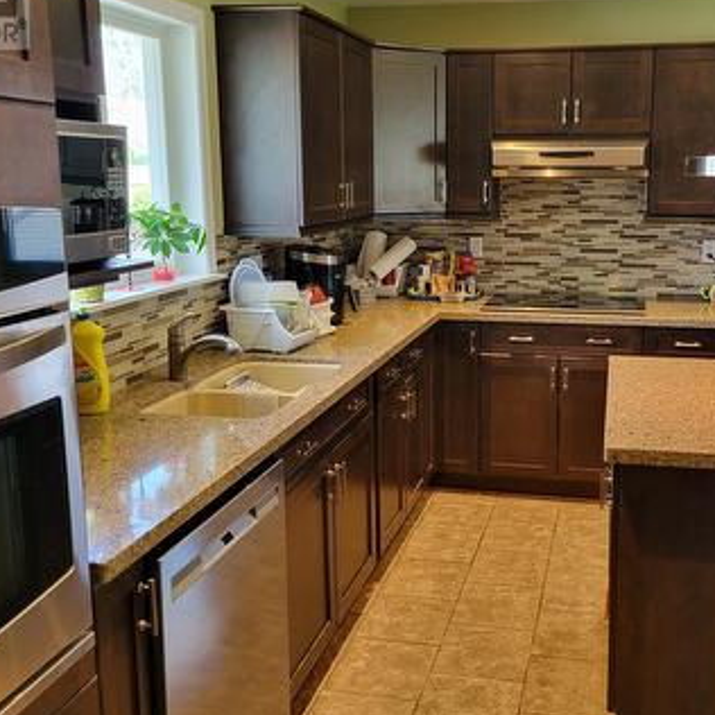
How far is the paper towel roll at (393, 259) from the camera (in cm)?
419.1
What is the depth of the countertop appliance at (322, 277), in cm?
354.9
